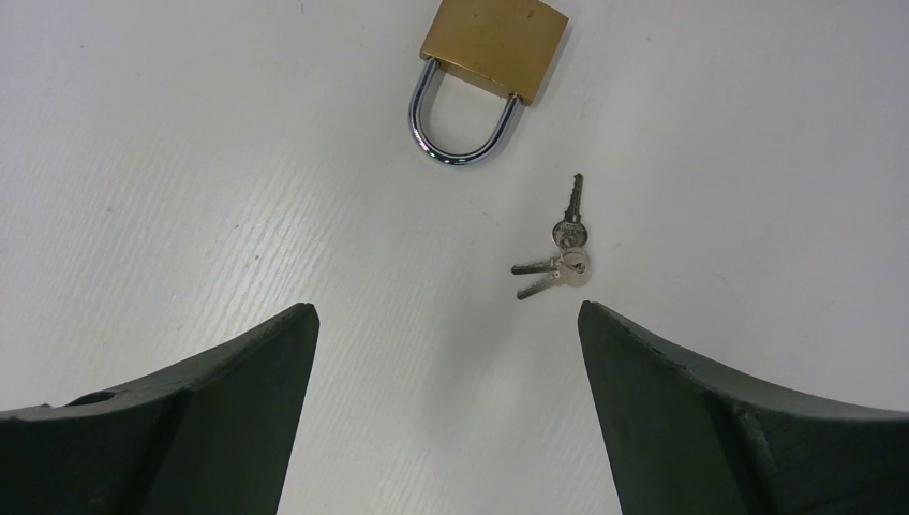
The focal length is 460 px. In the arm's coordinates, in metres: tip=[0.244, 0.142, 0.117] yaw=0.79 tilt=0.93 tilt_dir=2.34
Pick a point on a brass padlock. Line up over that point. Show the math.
Brass padlock: pixel (493, 38)
Where the gripper would land: (444, 296)
Gap right in the image ~ 0.026 m
Gap up in the image ~ 0.137 m
Image right, in the arm's axes = (cos(yaw), sin(yaw)) = (cos(0.79), sin(0.79)) = (0.704, 0.710)
Image up, in the arm's axes = (-sin(yaw), cos(yaw)) = (-0.710, 0.704)
Move = gap right * image right + gap up * image up = 0.026 * (0.704, 0.710) + 0.137 * (-0.710, 0.704) = (-0.079, 0.115) m
Goal = tip + move = (0.244, 0.142) + (-0.079, 0.115) = (0.165, 0.257) m
Distance to move = sqrt((-0.079)**2 + 0.115**2) = 0.140 m
Lined up before the move (within 0.02 m)? 0.140 >= 0.02, so no
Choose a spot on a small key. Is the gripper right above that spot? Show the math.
Small key: pixel (569, 231)
Where the gripper would land: (444, 296)
Gap right in the image ~ 0.069 m
Gap up in the image ~ 0.036 m
Image right, in the arm's axes = (cos(yaw), sin(yaw)) = (cos(0.79), sin(0.79)) = (0.704, 0.710)
Image up, in the arm's axes = (-sin(yaw), cos(yaw)) = (-0.710, 0.704)
Move = gap right * image right + gap up * image up = 0.069 * (0.704, 0.710) + 0.036 * (-0.710, 0.704) = (0.023, 0.074) m
Goal = tip + move = (0.244, 0.142) + (0.023, 0.074) = (0.267, 0.216) m
Distance to move = sqrt(0.023**2 + 0.074**2) = 0.077 m
Lined up (within 0.02 m)? 0.077 >= 0.02, so no
